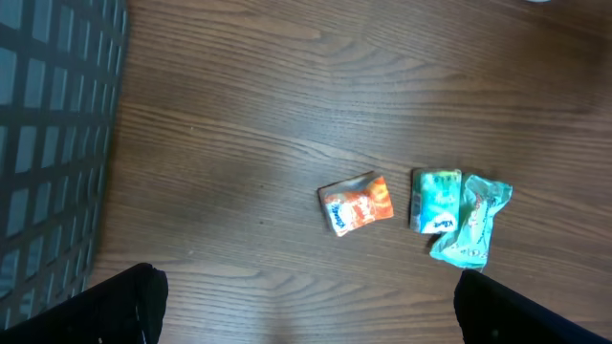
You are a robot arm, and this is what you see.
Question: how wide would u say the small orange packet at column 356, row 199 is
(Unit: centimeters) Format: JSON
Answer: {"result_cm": 7}

